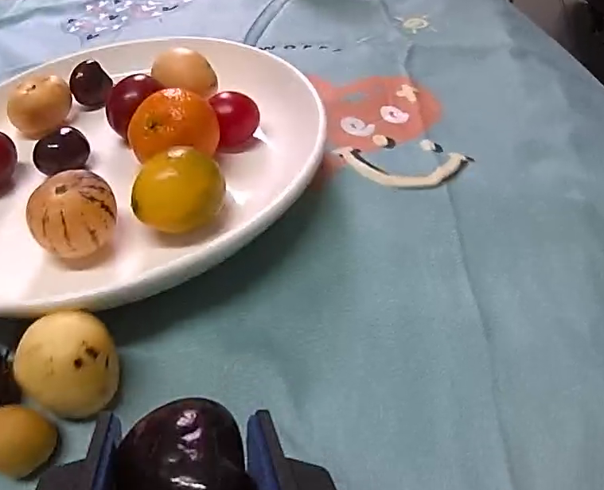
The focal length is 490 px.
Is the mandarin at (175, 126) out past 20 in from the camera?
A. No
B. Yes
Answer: A
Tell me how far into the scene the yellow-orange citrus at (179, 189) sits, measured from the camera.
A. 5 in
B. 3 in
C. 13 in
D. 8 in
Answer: D
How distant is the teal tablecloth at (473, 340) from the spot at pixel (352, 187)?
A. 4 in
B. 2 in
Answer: A
